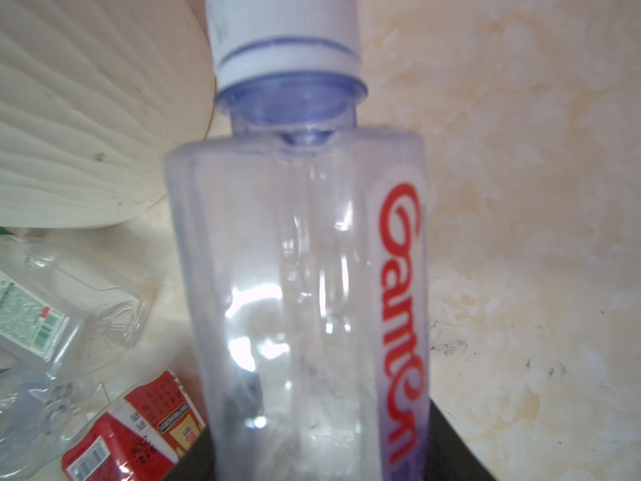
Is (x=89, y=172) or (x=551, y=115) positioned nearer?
(x=89, y=172)

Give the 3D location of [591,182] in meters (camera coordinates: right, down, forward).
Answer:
(0.200, -0.040, 0.192)

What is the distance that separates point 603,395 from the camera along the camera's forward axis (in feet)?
0.601

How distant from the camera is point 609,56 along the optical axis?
7.70 inches

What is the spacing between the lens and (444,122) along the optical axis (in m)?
0.205

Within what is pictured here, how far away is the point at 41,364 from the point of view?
0.545 feet

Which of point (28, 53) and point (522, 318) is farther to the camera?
point (522, 318)

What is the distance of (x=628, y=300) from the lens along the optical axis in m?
0.185

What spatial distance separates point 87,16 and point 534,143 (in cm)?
27.7

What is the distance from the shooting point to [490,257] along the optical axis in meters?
0.196

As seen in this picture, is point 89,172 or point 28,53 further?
point 89,172

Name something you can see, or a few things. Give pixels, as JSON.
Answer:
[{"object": "clear bottle", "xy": [306, 271]}]

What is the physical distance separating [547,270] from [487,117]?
0.115m

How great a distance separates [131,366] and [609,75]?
42.6 cm

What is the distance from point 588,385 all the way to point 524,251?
9.3cm

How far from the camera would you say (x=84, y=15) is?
0.374 ft

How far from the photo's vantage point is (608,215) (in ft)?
0.621

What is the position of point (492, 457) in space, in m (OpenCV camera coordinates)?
(0.118, 0.139, 0.188)
